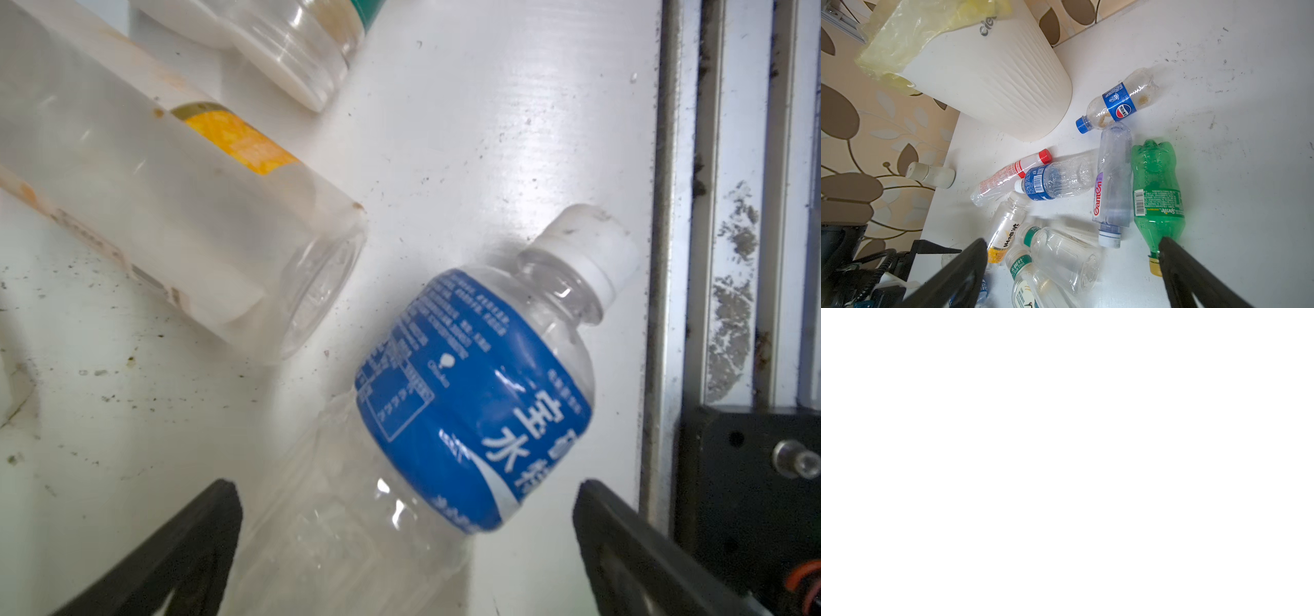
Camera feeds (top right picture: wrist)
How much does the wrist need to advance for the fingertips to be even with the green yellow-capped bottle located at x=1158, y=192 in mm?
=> 107 mm
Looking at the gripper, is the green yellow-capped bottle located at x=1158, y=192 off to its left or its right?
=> Right
